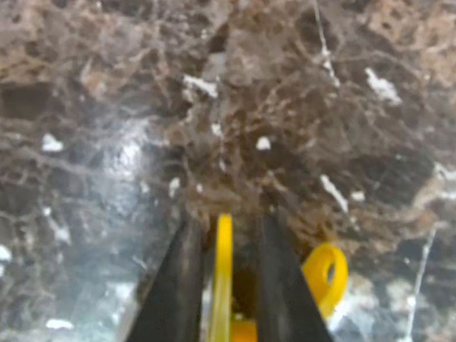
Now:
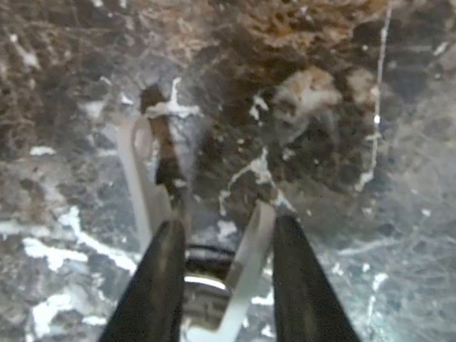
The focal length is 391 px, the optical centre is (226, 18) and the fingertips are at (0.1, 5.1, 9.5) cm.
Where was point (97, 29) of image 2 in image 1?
[139, 214]
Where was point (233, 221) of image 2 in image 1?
out of view
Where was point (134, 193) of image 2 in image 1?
out of view
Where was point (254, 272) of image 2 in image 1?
out of view
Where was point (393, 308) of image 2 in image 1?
out of view
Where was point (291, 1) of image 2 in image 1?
[342, 211]
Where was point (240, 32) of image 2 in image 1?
[288, 233]
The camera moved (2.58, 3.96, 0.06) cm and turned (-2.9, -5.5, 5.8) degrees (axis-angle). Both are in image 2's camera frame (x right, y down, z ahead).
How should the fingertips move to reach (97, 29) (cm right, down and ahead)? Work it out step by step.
Same point in image 1: (139, 214)
Lens distortion: small
Corrected for the turn = (139, 214) rotated by (2.9, 5.5, -5.8) degrees = (198, 193)
Shift in y = 193 - 29 = 164 px
Pixels from centre = 193 - 18 = 175 px
Depth = (focal length · move down - pixels from centre · move ahead) / shift = (391 · 3.96 - 175 · 0.06) / 164 = (1548.36 - 10.5) / 164 = 1537.86 / 164 = 9.4 cm
Right of the camera = (x - centre x) · depth / focal length = (97 - 226) · 9.4 / 391 = -3.1 cm
Down from the camera = (y - centre y) · depth / focal length = (29 - 18) · 9.4 / 391 = 0.3 cm
From the fingertips = (right, down, depth) - fingertips = (-3.1, 0.3, 9.4) - (0.1, 5.1, 9.5) = (-3.2, -4.8, -0.1) cm
Between the fingers? no
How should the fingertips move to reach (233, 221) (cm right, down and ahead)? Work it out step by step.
Same point in image 1: out of view, so can't triangulate
Estimated depth ≈ 10.9 cm
Right of the camera ≈ 0.2 cm
Down from the camera ≈ 5.3 cm
From the fingertips = (right, down, depth) - fingertips = (0.2, 5.3, 10.9) - (0.1, 5.1, 9.5) = (0.1, 0.2, 1.4) cm
Between the fingers? maybe
